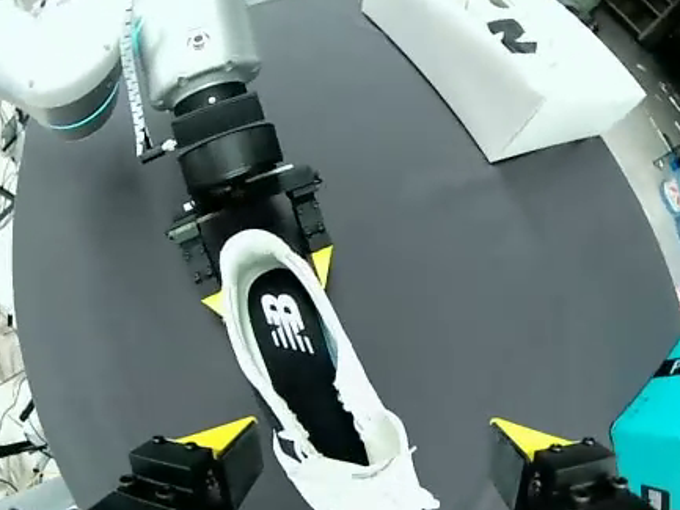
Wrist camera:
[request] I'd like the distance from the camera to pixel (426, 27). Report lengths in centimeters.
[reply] I'd estimate 36.4 cm.
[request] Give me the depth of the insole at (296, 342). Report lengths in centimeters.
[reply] That's 26.8 cm.
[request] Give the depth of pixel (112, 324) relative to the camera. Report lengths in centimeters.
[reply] 29.8 cm from the camera.
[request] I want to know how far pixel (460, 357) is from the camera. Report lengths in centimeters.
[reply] 30.8 cm, roughly.
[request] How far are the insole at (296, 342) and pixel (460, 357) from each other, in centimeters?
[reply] Straight line: 16.8 cm.
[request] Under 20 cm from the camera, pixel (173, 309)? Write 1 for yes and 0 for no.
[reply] 0
